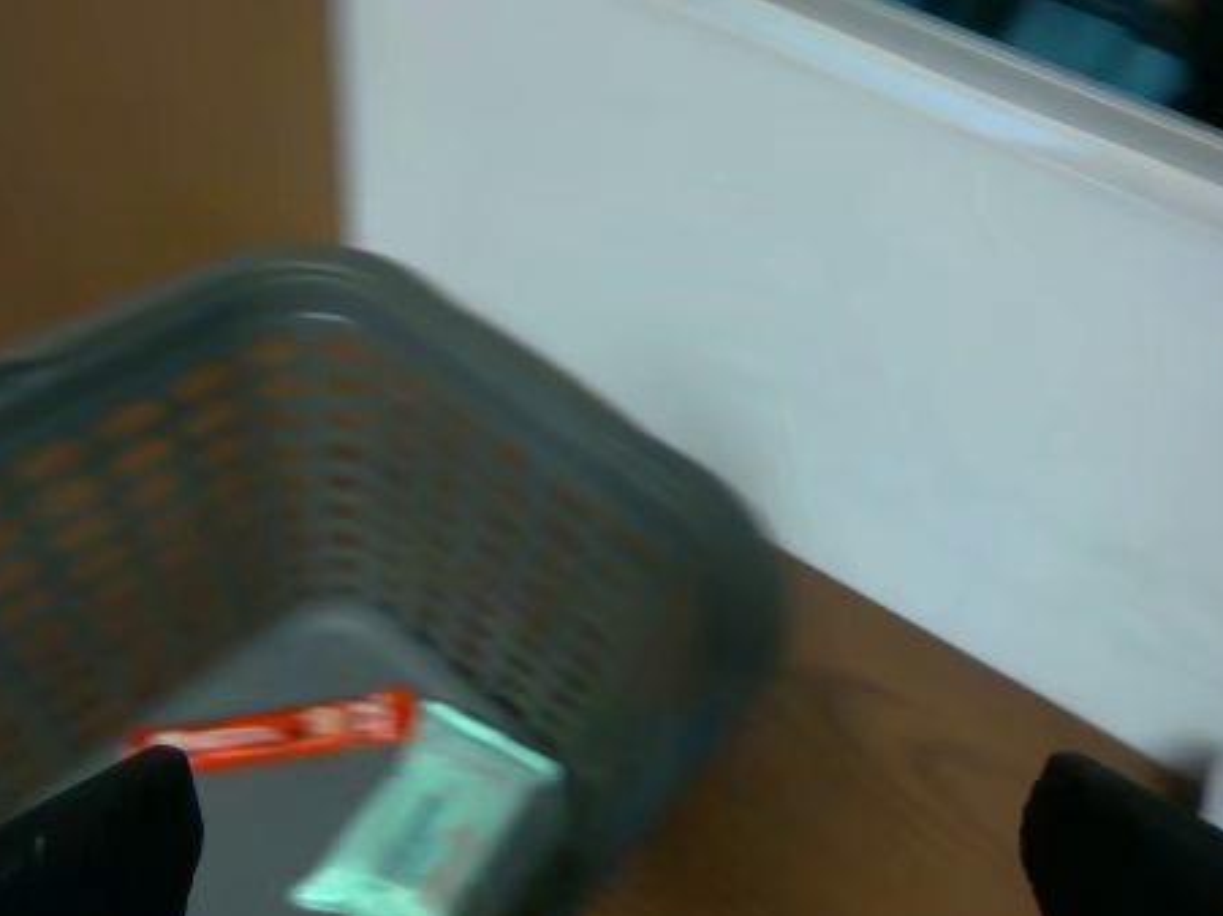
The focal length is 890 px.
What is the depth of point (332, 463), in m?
0.48
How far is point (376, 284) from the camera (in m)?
0.41
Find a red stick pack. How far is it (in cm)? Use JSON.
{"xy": [319, 729], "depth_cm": 50.9}
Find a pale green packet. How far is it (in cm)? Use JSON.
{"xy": [403, 865], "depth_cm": 45.0}
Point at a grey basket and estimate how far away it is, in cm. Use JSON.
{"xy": [270, 447], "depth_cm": 46.6}
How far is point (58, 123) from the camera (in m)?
0.52
